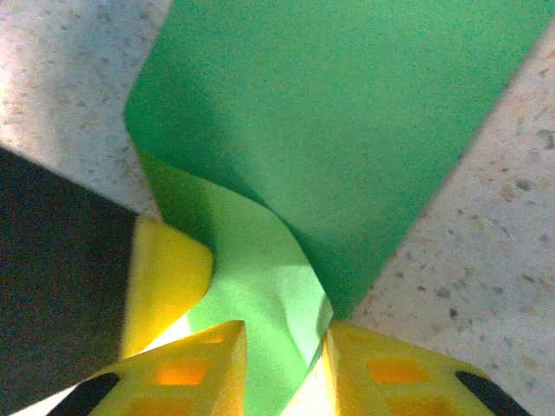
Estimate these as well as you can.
[request] What's the camera depth reading for the paper at 347,113? Use cm. Round it. Don't use digits.
[reply] nine centimetres
[request] Judge whether the spot at 303,73 lies more than 4.1 centimetres away from the camera.
[reply] yes
[request] Quick one: the spot at 410,232 or the spot at 342,380, which is farther out from the camera?
[reply] the spot at 410,232
